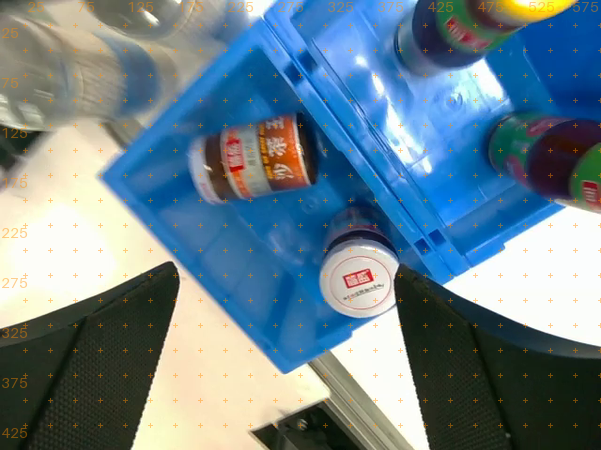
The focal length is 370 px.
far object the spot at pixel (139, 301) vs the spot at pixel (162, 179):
The spot at pixel (162, 179)
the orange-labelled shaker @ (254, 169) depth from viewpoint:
28.1 cm
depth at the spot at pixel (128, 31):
17.9 cm
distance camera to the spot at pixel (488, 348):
7.4 cm
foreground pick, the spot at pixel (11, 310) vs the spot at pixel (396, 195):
The spot at pixel (396, 195)
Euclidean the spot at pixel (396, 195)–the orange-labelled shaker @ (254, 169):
11.1 cm
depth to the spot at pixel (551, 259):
34.3 cm
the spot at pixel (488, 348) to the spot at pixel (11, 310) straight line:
55.0 cm
